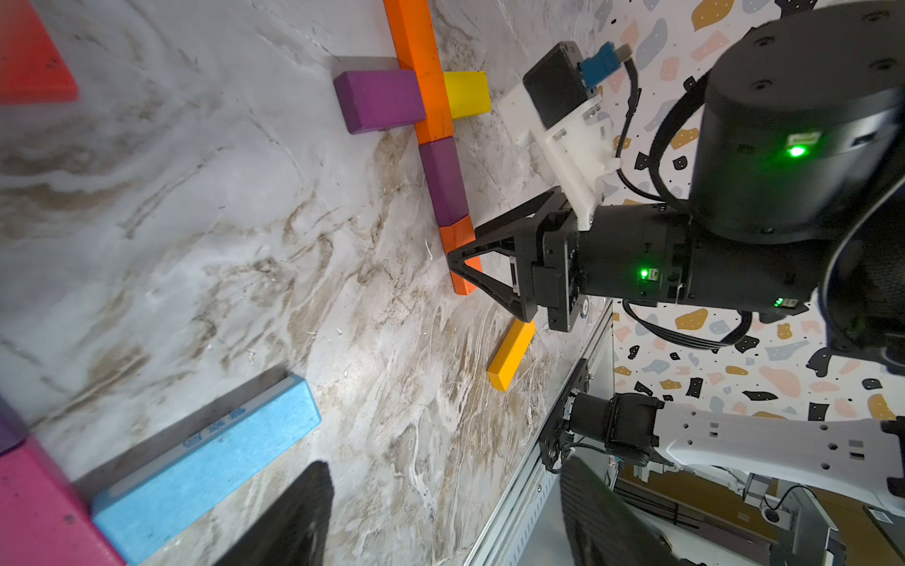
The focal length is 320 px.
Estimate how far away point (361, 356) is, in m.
0.217
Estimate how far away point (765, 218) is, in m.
0.129
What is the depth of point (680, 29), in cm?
50.2
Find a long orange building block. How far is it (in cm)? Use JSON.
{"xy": [425, 69], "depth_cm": 22.4}
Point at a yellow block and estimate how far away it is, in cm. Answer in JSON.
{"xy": [466, 85], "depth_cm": 26.0}
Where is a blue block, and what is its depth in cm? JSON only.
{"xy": [161, 498], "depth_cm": 13.0}
